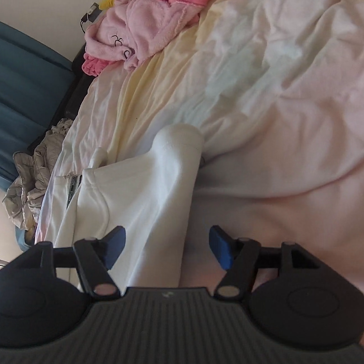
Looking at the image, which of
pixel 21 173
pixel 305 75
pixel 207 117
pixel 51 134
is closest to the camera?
pixel 305 75

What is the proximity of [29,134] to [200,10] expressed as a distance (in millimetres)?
1556

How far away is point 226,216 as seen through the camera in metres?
0.16

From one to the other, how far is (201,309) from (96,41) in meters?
0.73

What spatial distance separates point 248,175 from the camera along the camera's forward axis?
0.16 metres

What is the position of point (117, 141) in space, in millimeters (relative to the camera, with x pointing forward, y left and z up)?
(343, 111, 69)

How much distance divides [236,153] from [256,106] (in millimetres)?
53

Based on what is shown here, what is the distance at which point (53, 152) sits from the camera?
3.330 feet

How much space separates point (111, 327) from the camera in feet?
0.13

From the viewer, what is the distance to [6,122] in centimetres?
112.2

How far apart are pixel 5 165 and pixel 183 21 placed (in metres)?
1.54

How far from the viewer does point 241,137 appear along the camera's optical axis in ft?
0.58

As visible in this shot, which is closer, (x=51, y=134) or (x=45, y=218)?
(x=45, y=218)

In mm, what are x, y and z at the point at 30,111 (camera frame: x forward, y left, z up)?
(1274, 1191, 569)

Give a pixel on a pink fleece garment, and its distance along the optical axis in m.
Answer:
(137, 30), 0.376 m

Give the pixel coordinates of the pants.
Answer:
(159, 173)

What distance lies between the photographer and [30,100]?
49.61 inches

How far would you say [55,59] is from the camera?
137.1 cm

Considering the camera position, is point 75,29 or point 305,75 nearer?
point 305,75
